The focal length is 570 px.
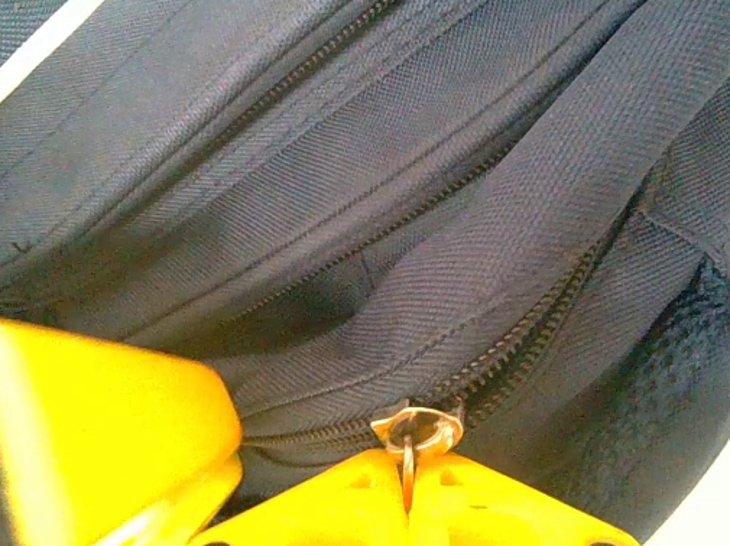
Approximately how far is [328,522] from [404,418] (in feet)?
0.069

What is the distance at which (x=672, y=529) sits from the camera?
0.456 ft

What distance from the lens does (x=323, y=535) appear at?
0.233 ft

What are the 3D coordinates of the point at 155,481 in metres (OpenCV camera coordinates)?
(-0.029, 0.029, 0.079)

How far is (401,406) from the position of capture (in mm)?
87

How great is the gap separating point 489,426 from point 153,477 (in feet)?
0.168

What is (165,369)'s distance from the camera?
92 mm

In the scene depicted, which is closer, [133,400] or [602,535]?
[602,535]

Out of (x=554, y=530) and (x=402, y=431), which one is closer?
(x=554, y=530)

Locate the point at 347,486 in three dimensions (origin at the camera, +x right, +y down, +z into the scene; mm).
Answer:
(-2, 29, 79)

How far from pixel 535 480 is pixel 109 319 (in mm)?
91

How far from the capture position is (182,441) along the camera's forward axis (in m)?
0.087

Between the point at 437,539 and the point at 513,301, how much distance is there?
0.114 feet

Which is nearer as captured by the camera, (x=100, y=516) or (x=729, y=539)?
(x=100, y=516)

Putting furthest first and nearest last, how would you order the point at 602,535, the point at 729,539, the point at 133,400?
1. the point at 729,539
2. the point at 133,400
3. the point at 602,535

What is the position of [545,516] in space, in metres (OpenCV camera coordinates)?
(0.022, 0.029, 0.067)

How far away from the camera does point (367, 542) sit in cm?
6.6

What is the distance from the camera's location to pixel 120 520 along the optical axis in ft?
0.237

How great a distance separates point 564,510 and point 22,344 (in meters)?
0.071

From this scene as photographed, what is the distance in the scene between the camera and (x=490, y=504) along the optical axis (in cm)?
7.0

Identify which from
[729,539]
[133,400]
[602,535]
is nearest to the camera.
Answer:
[602,535]

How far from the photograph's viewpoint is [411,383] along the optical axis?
0.087 meters

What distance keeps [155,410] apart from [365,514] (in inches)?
1.43
